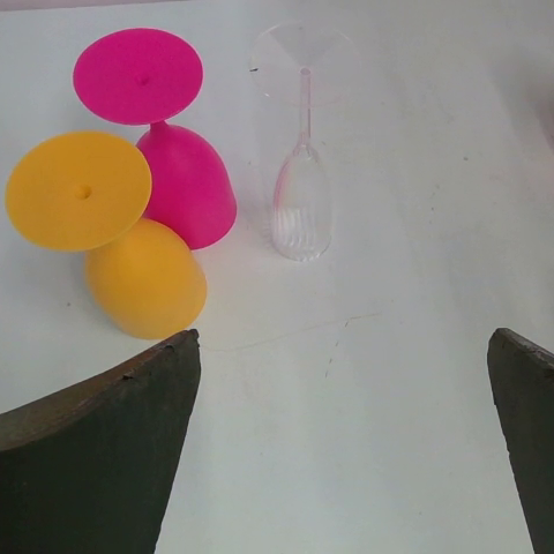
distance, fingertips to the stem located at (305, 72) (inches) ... 7.1
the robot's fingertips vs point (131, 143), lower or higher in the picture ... lower
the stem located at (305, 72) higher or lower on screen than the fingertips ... higher
